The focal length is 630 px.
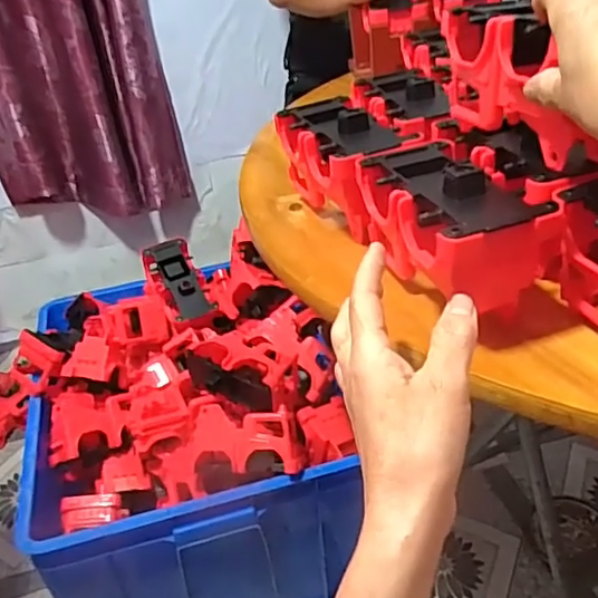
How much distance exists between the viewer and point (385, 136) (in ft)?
1.716

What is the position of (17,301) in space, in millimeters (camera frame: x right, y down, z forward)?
(-719, 7, 1603)

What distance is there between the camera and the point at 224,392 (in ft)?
2.877

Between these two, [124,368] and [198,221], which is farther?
[198,221]

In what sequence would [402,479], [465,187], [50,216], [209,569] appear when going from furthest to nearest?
[50,216] → [209,569] → [465,187] → [402,479]

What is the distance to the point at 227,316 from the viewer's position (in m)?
1.030

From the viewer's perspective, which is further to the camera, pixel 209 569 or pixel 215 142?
pixel 215 142

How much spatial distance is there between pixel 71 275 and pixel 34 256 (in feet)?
0.330

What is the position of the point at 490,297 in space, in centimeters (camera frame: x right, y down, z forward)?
(12.6, -0.1, 41.3)

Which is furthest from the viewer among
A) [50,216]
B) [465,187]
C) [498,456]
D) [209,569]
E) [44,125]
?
[50,216]

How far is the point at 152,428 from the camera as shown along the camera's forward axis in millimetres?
890

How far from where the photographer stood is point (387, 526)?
0.273 m

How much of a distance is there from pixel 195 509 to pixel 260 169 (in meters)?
0.431

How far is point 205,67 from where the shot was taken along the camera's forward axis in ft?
4.774

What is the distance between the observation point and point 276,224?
0.595m

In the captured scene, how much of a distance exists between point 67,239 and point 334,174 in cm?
122.3

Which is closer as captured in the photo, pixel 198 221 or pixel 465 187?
pixel 465 187

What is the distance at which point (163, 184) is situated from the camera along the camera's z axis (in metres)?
1.456

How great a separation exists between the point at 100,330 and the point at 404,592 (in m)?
0.871

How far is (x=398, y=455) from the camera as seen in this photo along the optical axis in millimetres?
281

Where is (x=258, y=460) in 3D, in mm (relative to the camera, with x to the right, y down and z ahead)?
(-54, 212, 826)

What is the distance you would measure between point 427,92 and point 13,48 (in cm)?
104.9

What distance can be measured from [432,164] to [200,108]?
113.9 cm
